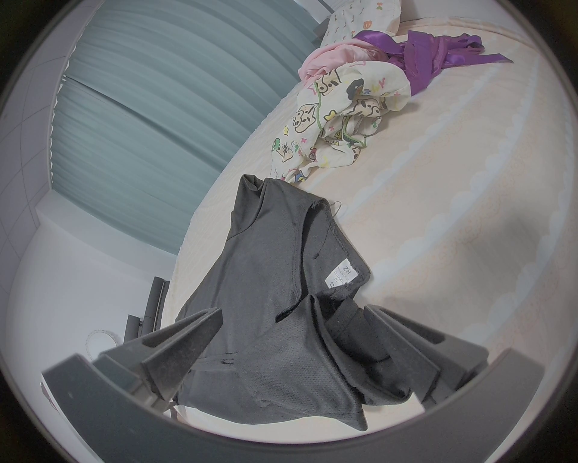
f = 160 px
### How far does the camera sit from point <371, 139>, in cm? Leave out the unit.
18.1

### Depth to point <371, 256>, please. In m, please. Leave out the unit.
0.126

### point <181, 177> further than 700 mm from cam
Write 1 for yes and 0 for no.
1

